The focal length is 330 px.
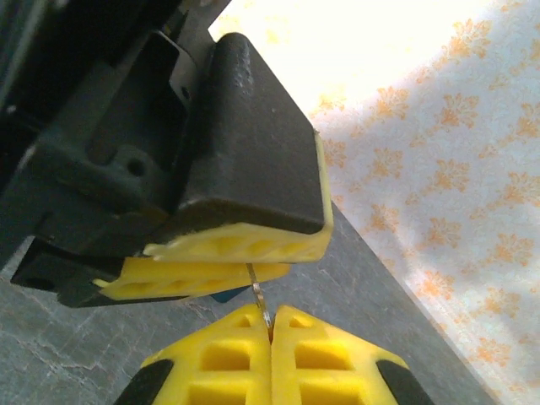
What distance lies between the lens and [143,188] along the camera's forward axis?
50 mm

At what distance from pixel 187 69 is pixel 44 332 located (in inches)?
7.78

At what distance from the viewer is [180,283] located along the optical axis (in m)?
0.092

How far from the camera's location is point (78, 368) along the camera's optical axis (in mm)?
194

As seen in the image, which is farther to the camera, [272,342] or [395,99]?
[395,99]

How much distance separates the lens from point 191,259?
0.235ft

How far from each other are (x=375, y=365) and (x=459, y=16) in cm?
51.8

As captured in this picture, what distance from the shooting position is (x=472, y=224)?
1.654ft

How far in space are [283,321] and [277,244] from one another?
0.76 inches

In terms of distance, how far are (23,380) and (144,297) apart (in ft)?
0.489

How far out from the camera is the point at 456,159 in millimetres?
489

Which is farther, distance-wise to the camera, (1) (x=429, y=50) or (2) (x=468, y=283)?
(2) (x=468, y=283)

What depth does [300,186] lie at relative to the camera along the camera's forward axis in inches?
2.92

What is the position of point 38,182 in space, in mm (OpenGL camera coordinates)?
(-31, 2, -44)

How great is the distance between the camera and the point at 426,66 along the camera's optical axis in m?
0.470

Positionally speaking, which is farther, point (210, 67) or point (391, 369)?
point (210, 67)

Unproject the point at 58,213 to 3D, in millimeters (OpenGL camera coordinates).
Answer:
(-32, -2, -48)

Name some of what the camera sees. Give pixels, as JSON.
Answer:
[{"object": "key", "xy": [259, 295]}]
